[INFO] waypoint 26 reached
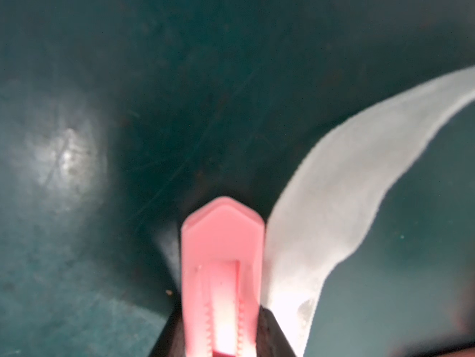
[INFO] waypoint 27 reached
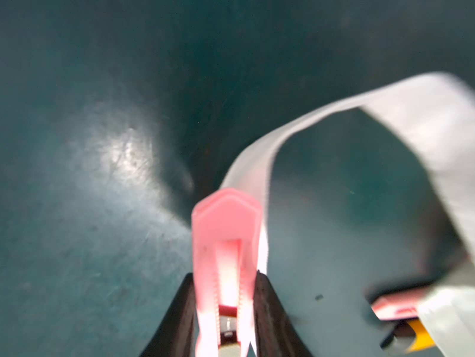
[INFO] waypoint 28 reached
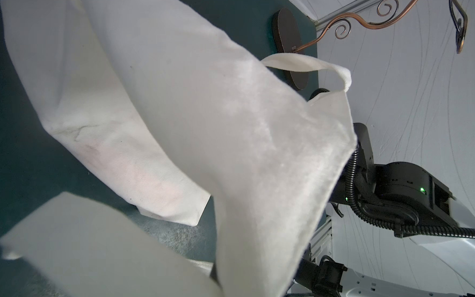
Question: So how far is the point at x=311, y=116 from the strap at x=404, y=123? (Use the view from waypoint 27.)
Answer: roughly 49 mm

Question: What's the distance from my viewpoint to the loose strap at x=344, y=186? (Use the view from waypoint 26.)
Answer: roughly 80 mm

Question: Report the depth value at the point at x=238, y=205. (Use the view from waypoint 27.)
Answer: roughly 75 mm

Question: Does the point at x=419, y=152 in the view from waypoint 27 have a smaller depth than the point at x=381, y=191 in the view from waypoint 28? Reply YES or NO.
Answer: YES

